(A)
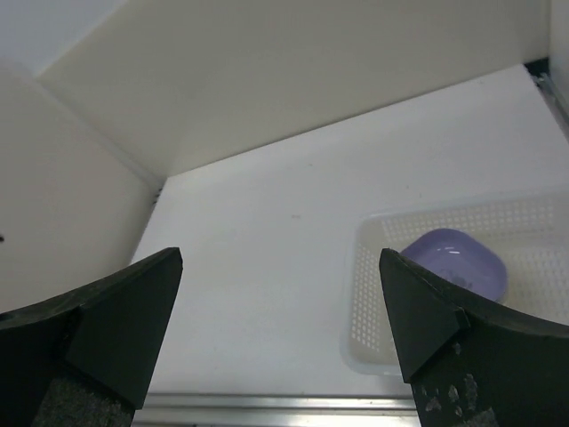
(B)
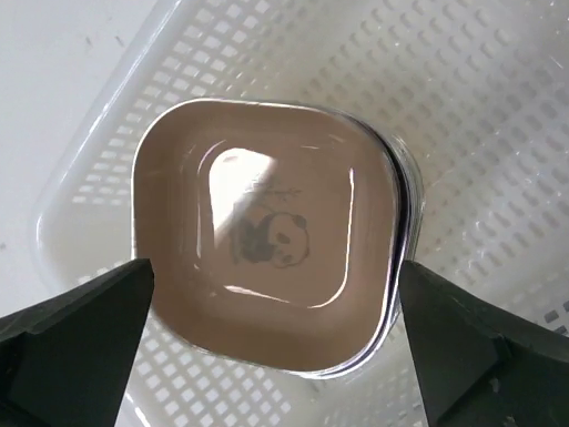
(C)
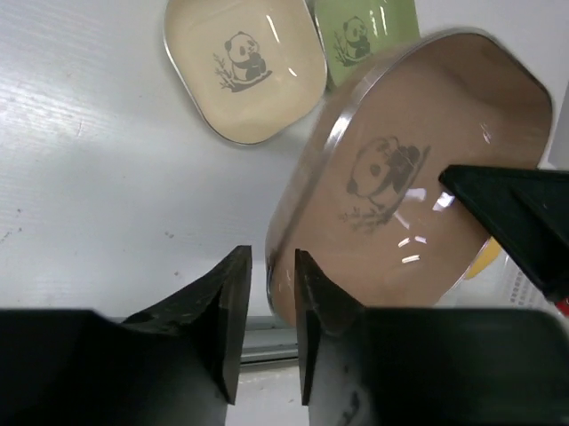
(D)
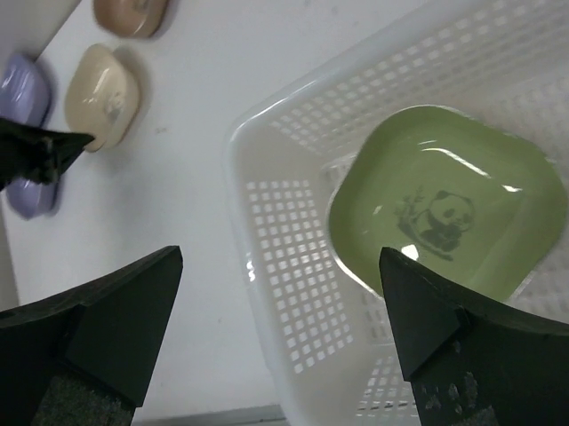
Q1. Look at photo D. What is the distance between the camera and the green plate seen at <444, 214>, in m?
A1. 0.277

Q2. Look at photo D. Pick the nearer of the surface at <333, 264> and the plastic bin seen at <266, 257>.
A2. plastic bin seen at <266, 257>

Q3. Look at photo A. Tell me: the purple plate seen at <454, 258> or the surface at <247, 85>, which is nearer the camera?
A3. purple plate seen at <454, 258>

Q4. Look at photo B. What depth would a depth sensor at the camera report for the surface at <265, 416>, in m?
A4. 0.306

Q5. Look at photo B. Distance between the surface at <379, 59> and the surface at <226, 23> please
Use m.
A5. 0.099

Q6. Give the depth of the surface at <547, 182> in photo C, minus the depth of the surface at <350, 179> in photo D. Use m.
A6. -0.108

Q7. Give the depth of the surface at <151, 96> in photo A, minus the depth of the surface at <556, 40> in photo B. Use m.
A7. 0.737

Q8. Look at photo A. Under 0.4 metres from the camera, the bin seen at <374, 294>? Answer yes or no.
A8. no

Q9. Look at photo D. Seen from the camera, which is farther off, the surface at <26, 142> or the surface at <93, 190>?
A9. surface at <93, 190>

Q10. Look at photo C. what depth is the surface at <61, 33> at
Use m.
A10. 0.265

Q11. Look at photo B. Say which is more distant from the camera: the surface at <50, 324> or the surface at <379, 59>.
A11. surface at <379, 59>

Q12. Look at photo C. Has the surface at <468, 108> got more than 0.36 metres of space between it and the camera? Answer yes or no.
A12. no

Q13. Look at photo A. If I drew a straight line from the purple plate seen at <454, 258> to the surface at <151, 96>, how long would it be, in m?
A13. 0.866

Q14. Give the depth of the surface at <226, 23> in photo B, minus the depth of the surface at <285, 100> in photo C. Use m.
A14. -0.133

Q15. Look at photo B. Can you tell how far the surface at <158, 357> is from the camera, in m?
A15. 0.293

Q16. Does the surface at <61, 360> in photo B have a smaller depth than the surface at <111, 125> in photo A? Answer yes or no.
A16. yes

